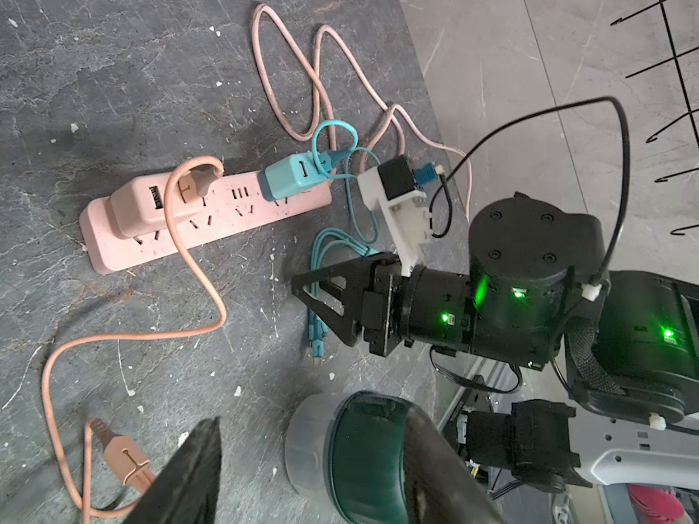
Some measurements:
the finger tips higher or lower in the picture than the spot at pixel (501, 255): lower
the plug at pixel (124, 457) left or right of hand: left
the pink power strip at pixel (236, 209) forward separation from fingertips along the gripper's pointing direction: 21.4 cm
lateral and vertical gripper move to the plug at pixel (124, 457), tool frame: 9.8 cm left, then 10.1 cm down
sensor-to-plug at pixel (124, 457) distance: 19.7 cm
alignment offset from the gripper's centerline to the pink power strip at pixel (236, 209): 6.0 cm left, then 3.5 cm down
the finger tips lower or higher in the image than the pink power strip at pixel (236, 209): lower
